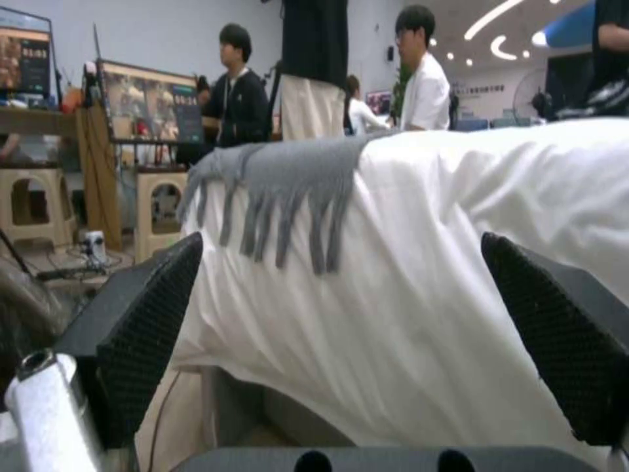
**Question:** The point at (103, 142) and the point at (456, 288): which is further from the camera?
**Answer:** the point at (103, 142)

**Question:** closest to cam between the point at (270, 292) and the point at (43, 46)?
**Answer:** the point at (270, 292)

**Question:** Could you estimate how far the point at (235, 80) is from the camera? No need to be exact.
**Answer:** 2.1 m

**Question:** So how far away from us is the point at (16, 207) in this picture? No need to be exact.
**Answer:** 1.9 m

**Question:** Could you tell me how far apart the point at (103, 142) and the point at (16, 207) really are? No need to be exact.
**Answer:** 0.6 m

**Question:** Would the point at (355, 387) be more than 0.2 m from the camera in this shot? Return a boolean.
**Answer:** true

**Question:** Estimate the real-world distance between the point at (235, 80) and the point at (456, 288). No need to be exact.
**Answer:** 2.1 m

